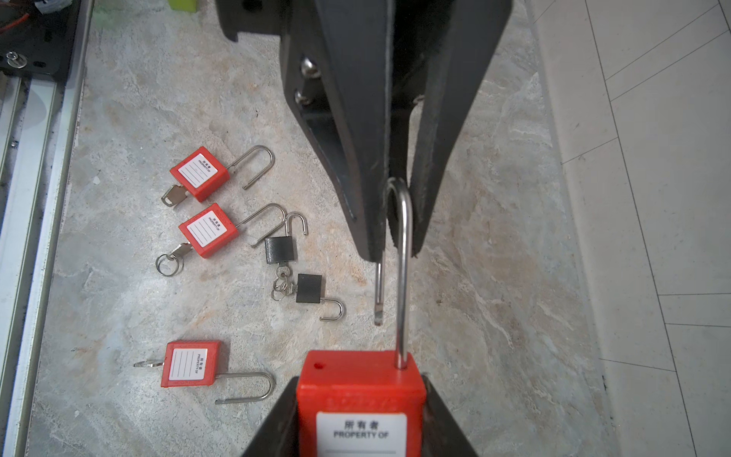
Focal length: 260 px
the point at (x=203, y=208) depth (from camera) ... 30.3 cm
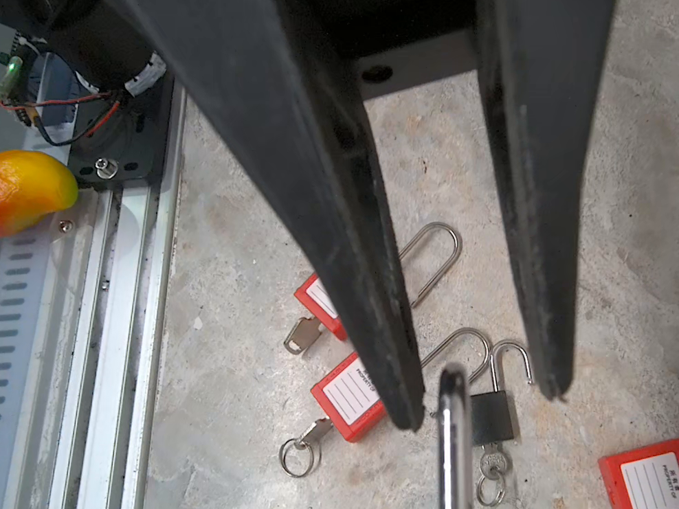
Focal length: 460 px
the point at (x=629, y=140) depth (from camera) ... 30.5 cm
